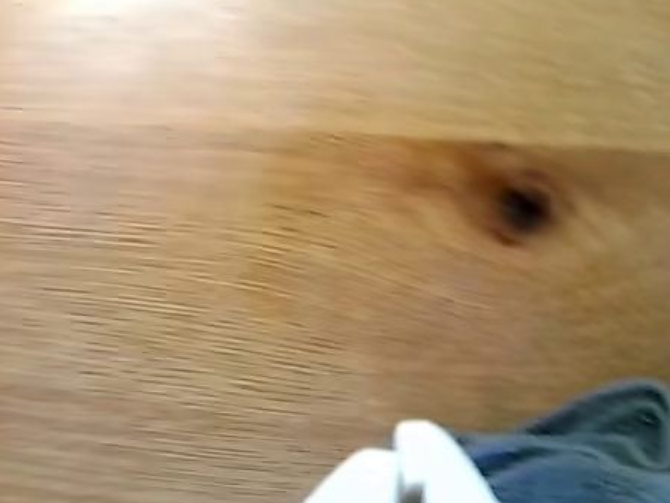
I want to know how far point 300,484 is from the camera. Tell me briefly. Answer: It's roughly 16.1 centimetres from the lens.
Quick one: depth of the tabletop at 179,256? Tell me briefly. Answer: Its depth is about 16.5 centimetres.
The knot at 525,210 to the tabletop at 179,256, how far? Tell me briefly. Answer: I get 8.9 centimetres.
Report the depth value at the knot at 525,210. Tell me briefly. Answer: 17.2 centimetres, roughly.
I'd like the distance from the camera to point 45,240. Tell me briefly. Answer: I'd estimate 16.4 centimetres.
